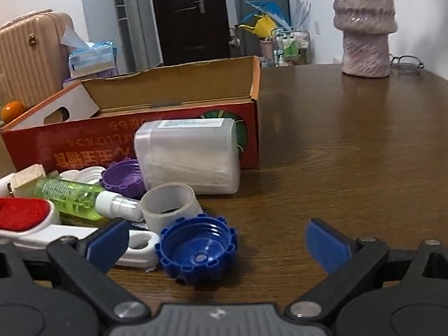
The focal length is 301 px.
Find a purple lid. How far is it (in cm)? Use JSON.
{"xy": [124, 176], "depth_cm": 28.4}
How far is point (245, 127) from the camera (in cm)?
26.7
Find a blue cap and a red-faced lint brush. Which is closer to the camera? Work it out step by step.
Blue cap: pixel (196, 249), depth ≈ 19.3 cm
Red-faced lint brush: pixel (9, 215), depth ≈ 21.8 cm
Comparison: 19.3 < 21.8
Closer to the camera: blue cap
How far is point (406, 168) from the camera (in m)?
0.258
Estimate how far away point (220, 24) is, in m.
4.514
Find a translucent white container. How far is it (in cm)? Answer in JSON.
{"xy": [190, 154], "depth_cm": 24.1}
